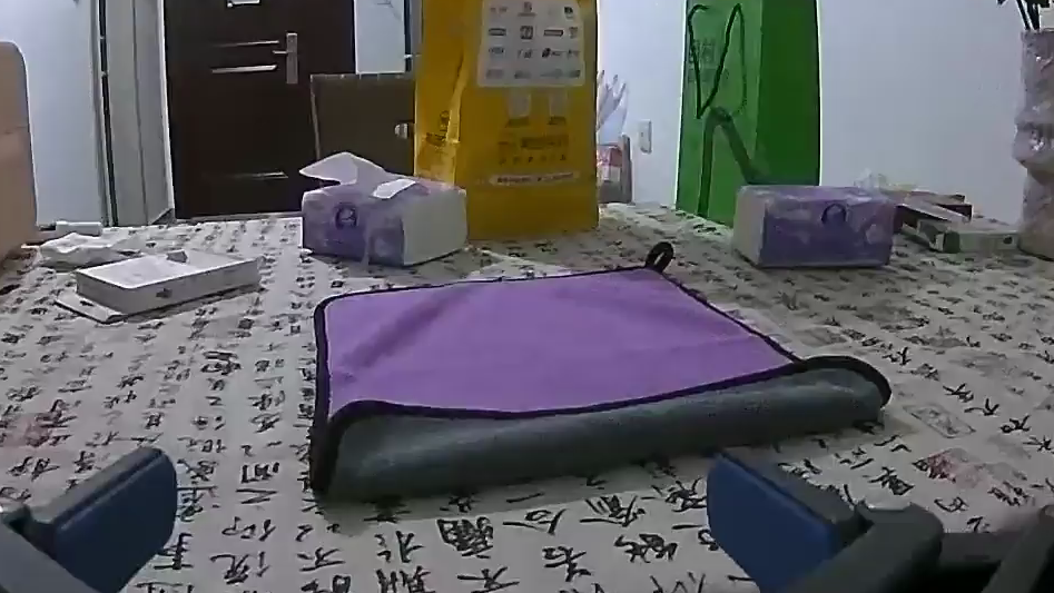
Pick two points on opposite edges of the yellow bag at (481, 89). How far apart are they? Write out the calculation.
Physical size ≈ 19.3 cm
Opposite edges: (417, 89), (596, 89)
Size in pixels = 596 - 417 = 179 px
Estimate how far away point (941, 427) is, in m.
0.383
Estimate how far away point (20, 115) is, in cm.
83.3
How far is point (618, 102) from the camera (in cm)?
253.9
